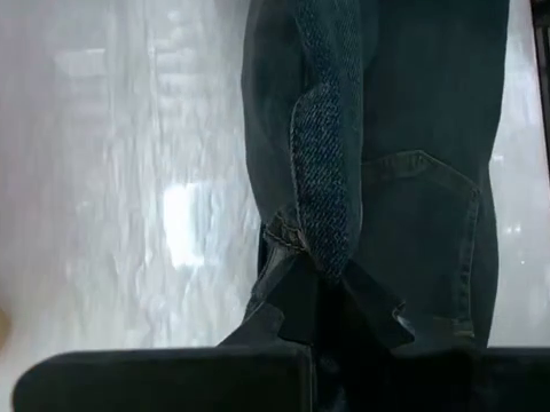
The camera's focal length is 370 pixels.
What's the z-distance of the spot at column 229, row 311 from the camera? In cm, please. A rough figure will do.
36 cm
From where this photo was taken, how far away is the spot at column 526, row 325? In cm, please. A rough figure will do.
37 cm
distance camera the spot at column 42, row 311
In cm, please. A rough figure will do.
35 cm
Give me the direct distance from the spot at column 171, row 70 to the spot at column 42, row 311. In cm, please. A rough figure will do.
26 cm
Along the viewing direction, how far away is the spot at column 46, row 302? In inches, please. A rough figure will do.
14 in
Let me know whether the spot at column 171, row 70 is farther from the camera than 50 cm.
Nope
